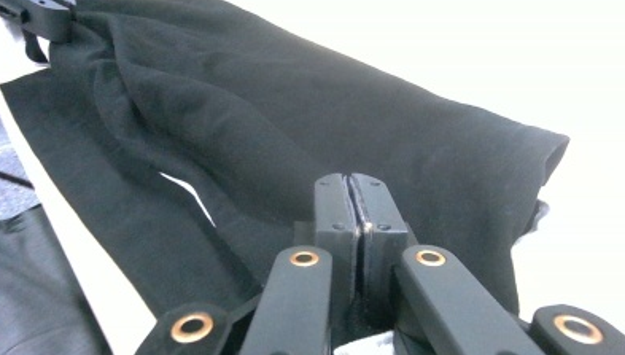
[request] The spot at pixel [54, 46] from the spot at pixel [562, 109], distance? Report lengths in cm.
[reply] Estimated: 37.6cm.
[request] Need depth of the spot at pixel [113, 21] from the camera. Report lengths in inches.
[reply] Estimated at 11.4in.
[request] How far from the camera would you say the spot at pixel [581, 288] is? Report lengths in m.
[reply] 0.151m or so.
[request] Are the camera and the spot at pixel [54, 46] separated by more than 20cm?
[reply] yes
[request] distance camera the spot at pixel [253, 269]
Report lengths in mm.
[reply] I'd say 164mm.
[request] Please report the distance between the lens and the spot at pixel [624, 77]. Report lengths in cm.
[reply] The depth is 24.3cm.
